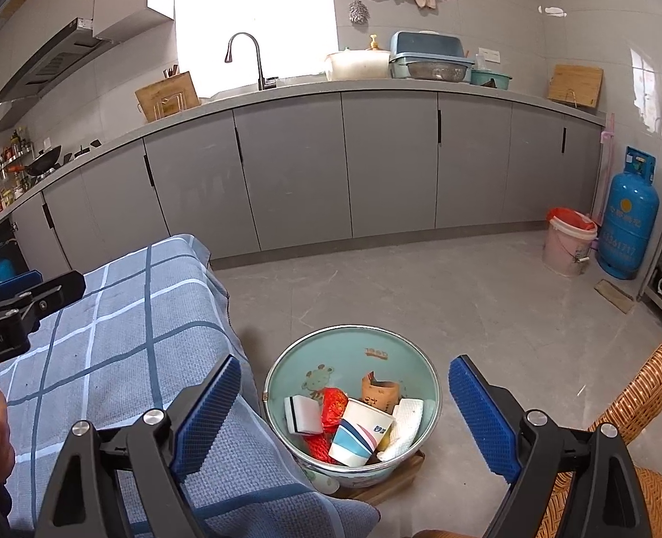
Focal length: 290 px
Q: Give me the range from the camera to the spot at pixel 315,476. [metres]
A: 0.274 meters
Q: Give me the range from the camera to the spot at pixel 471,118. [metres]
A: 1.045 meters
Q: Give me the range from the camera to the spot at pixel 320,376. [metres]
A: 0.454 meters
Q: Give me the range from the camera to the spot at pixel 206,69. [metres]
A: 1.266 meters
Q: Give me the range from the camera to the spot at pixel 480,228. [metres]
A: 1.357 meters
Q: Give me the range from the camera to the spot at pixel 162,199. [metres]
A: 1.125 meters
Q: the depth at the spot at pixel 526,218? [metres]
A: 1.331 meters
